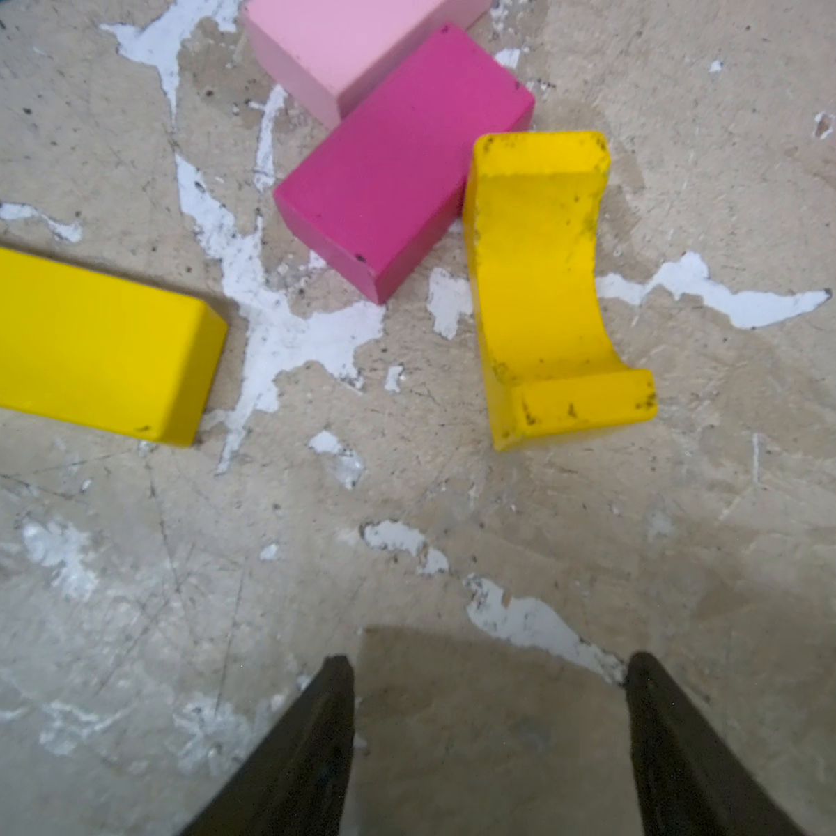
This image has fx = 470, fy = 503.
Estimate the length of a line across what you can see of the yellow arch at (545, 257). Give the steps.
Actual size ~ 5.9 cm
Edges: (523, 133), (577, 432)
Size in pixels = sqrt((577 - 523)**2 + (432 - 133)**2) = 304 px
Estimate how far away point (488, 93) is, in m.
0.11
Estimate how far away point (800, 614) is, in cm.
12.0
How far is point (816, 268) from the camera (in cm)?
13.8
